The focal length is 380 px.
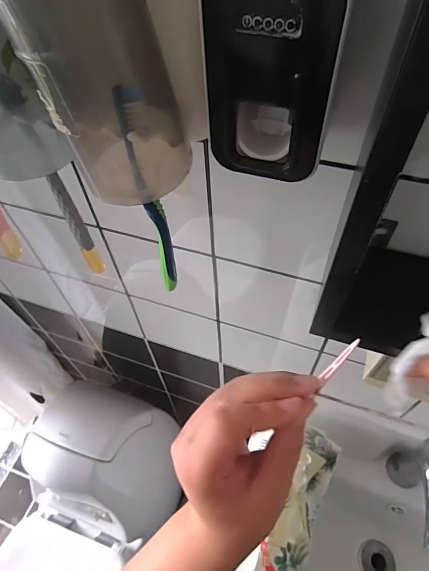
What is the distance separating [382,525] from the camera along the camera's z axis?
2.209 feet

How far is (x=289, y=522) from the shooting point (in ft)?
1.693

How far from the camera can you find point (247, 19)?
0.561 feet

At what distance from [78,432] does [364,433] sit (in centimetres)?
52.7

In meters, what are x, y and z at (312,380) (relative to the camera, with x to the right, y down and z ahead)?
(0.059, 0.057, 0.228)

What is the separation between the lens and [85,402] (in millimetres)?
804

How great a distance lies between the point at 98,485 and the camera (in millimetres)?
726

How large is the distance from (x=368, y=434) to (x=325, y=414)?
72 mm

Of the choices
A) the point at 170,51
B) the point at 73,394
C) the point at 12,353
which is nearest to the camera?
the point at 170,51

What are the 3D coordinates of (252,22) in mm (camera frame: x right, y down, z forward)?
(17, -119, 171)

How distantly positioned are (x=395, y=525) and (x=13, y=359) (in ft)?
2.984

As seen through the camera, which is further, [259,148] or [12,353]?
[12,353]

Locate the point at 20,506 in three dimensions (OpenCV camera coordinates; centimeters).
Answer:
(-73.3, 83.7, 143.8)

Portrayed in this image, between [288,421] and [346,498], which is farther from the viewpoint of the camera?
[346,498]

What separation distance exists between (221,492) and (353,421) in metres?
0.466

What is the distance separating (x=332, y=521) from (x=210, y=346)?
1.222 feet

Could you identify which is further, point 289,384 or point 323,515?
point 323,515

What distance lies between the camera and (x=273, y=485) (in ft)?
0.755

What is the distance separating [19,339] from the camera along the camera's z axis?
93.4 centimetres

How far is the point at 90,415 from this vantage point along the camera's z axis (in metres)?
0.778

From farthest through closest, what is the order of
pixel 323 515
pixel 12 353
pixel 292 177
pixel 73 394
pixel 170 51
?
pixel 12 353 > pixel 73 394 > pixel 323 515 > pixel 292 177 > pixel 170 51

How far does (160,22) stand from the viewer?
0.194 m

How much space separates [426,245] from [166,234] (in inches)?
8.43
